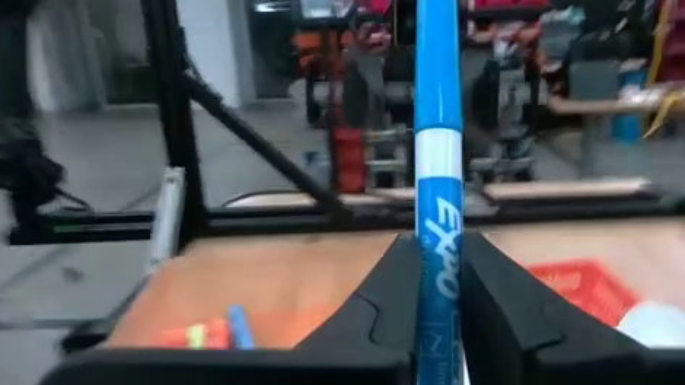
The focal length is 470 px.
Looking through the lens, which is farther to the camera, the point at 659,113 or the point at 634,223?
the point at 659,113

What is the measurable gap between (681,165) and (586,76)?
1764 millimetres

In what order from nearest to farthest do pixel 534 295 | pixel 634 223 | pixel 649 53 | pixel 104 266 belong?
pixel 534 295 < pixel 634 223 < pixel 104 266 < pixel 649 53

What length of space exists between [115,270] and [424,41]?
9.222 ft

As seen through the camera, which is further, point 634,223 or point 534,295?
point 634,223

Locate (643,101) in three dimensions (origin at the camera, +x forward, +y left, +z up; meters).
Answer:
(1.958, -1.337, 0.403)

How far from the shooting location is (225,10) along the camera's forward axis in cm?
473.2

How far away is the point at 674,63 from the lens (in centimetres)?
340.2

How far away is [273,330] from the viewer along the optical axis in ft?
1.59

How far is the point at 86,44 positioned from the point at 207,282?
5.49 m

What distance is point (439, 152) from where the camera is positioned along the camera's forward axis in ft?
0.34

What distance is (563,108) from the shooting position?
204.2cm

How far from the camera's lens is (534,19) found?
1996 millimetres

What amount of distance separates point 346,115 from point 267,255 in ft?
1.06

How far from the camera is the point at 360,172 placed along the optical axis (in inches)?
101.58

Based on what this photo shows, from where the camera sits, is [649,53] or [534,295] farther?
[649,53]

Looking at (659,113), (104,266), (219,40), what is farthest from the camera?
(219,40)

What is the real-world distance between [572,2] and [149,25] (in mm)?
4032

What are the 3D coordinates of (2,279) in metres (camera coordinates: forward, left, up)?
(2.635, 1.762, -0.447)

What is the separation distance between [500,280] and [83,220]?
794 millimetres

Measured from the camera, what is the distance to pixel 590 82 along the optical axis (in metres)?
2.03

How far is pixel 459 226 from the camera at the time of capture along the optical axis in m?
0.10

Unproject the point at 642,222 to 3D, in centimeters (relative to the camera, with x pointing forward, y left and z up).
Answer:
(62.9, -42.2, -4.3)
